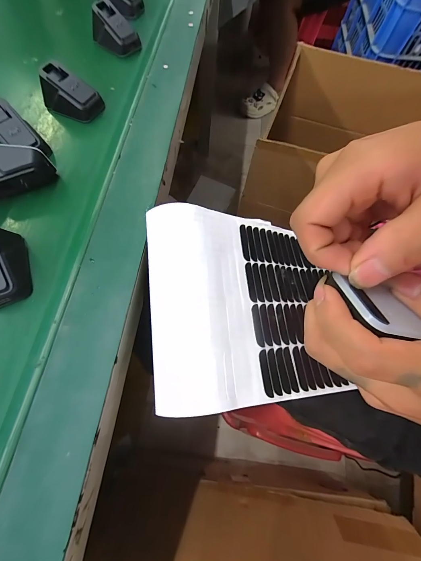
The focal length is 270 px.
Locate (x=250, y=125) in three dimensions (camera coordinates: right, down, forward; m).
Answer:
(0.195, -0.787, 1.334)

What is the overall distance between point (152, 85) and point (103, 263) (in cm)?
25.8

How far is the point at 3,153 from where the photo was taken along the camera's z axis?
0.775 feet

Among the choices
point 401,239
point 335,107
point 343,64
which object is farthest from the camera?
point 335,107

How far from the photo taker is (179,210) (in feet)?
0.755

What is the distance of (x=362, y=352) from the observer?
0.421 feet

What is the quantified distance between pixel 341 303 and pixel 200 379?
0.113 metres

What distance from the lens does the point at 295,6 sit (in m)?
0.900

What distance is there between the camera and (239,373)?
0.218 meters

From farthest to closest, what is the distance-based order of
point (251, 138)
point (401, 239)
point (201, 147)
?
point (251, 138)
point (201, 147)
point (401, 239)

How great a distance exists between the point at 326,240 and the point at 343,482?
81.8 cm

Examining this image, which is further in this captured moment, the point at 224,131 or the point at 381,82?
the point at 224,131

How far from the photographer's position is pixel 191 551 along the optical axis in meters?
0.438

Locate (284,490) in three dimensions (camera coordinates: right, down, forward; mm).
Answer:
(153, 441, 601)

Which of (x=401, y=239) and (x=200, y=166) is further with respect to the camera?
(x=200, y=166)

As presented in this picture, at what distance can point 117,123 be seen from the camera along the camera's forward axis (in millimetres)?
325

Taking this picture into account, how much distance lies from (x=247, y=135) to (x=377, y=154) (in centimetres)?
135.7

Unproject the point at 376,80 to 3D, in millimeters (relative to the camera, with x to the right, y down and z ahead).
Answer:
(386, -473, 634)

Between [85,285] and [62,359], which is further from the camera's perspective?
[85,285]

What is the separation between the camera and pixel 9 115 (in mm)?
266

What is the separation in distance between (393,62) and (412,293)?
77.6cm

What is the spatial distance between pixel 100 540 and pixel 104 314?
42.4 cm

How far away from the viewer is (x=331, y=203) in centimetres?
13.9
